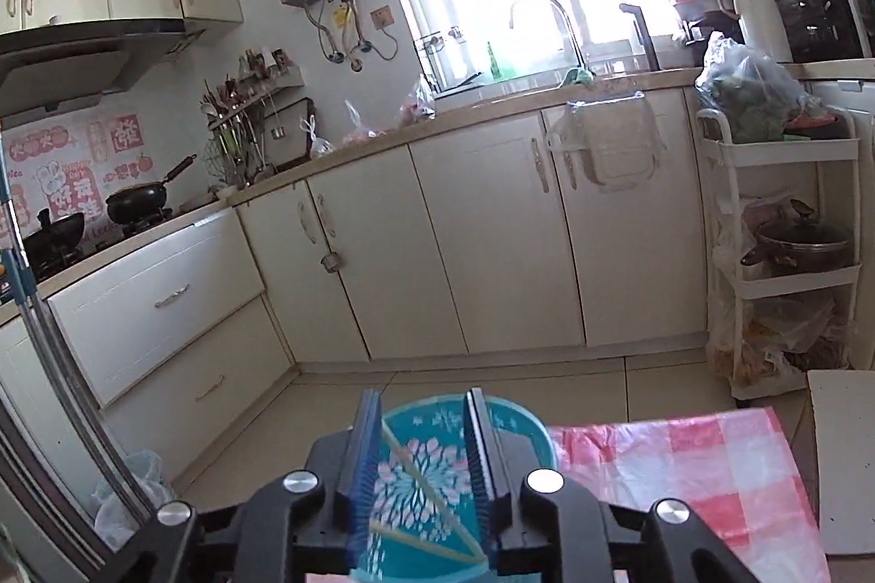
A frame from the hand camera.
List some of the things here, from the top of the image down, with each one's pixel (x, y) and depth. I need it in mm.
- clear plastic bag: [418, 105]; 1335 mm
- clear plastic bag: [319, 147]; 1342 mm
- black frying pan: [129, 205]; 1241 mm
- clear plastic bag: [113, 522]; 623 mm

